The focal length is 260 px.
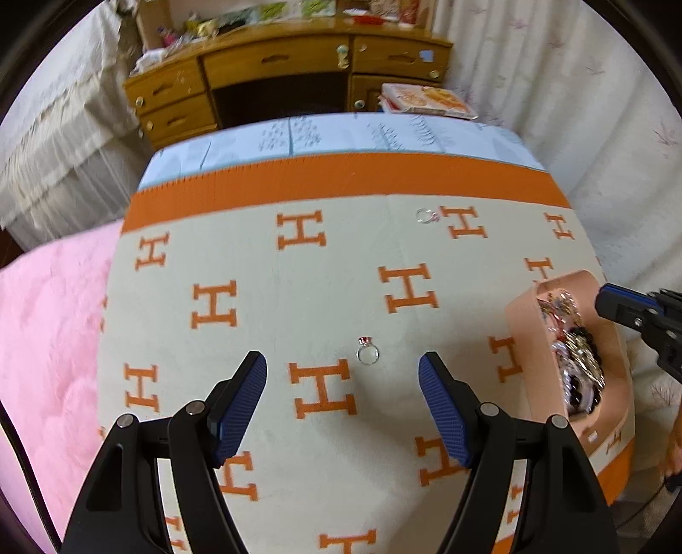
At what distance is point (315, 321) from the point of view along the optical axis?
211mm

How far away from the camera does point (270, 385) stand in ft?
0.621

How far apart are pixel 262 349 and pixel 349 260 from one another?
0.108 m

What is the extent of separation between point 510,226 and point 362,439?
0.277 meters

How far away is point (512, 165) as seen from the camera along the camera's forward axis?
308 millimetres

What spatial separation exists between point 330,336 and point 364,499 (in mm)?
137

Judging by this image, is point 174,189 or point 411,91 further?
point 411,91

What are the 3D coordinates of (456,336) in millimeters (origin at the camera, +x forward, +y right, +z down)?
(205, 100, 40)

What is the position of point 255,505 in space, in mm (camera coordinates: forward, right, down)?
(147, -66, 171)

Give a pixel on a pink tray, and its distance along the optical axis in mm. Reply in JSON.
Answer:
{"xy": [522, 315], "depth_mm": 188}

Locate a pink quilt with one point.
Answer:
(47, 341)

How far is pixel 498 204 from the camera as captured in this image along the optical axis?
10.63 inches

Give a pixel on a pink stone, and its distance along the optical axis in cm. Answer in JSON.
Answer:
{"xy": [426, 215], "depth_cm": 25.6}

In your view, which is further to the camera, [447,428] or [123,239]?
[123,239]

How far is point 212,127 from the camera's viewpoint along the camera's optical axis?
78.5cm

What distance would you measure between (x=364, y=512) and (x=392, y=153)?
38.2cm

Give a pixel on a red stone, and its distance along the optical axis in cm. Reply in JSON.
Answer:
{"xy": [364, 340], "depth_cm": 20.4}

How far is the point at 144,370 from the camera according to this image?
187 millimetres

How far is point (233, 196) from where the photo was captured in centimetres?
26.6

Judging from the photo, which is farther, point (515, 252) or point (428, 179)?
point (428, 179)

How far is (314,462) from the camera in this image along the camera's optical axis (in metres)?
0.166
